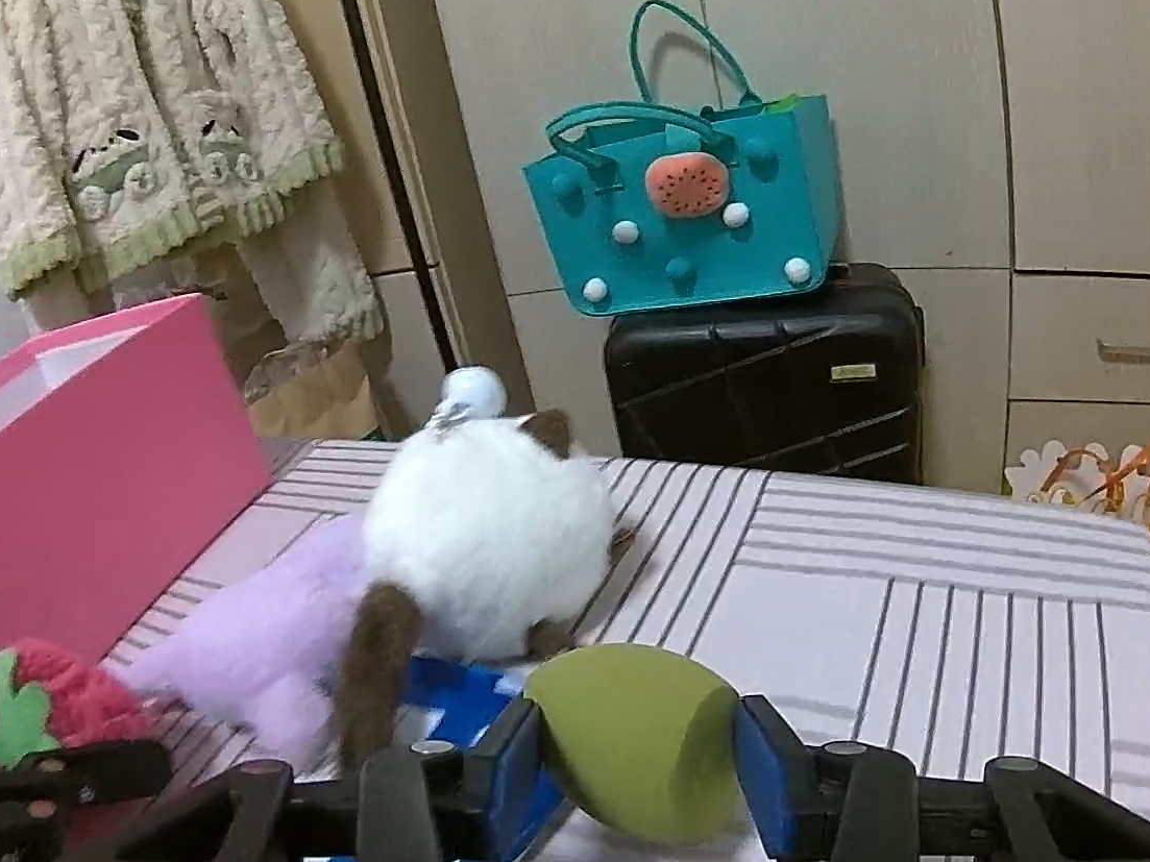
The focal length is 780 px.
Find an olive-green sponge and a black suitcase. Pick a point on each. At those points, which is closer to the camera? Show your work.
Olive-green sponge: at (636, 738), depth: about 14.1 cm
Black suitcase: at (772, 371), depth: about 80.8 cm
Comparison: 14.1 < 80.8
Closer: olive-green sponge
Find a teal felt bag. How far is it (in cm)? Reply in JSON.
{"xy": [688, 204], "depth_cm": 73.1}
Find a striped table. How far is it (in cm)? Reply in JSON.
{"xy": [907, 600], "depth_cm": 23.8}
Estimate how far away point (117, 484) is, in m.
0.288
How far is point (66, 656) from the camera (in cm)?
19.3
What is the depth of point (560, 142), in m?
0.679
